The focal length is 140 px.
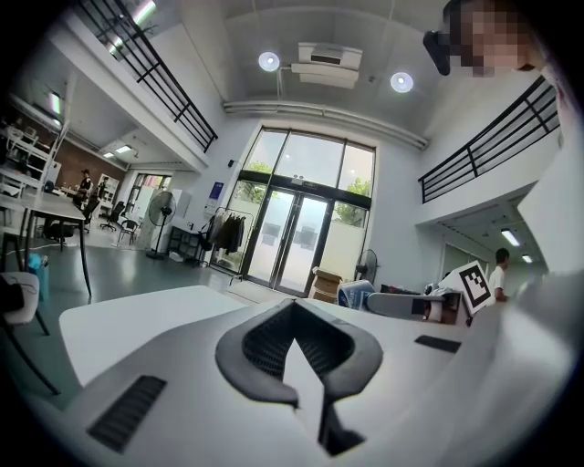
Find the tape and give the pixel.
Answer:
(357, 295)

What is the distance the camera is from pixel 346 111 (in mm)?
2788

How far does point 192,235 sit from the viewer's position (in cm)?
291.2

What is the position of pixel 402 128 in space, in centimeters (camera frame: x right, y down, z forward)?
(303.1, -289.9, 260.4)

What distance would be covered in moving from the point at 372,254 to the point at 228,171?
4044mm

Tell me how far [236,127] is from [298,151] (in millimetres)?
2168

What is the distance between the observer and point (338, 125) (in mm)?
3201

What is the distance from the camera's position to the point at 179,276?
6.638 ft

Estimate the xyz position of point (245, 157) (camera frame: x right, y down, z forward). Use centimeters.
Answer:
(-131.5, -216.5, 350.9)

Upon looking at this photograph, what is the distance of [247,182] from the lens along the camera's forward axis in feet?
11.549

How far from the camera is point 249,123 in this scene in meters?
3.472

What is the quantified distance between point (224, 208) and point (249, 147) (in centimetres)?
196.2

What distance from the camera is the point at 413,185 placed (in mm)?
2818

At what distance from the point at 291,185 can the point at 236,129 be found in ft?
8.692

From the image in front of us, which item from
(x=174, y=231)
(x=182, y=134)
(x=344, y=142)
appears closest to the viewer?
(x=182, y=134)

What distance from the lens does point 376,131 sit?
9.834 ft

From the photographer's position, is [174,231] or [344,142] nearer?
[174,231]

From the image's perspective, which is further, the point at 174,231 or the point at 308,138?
the point at 308,138
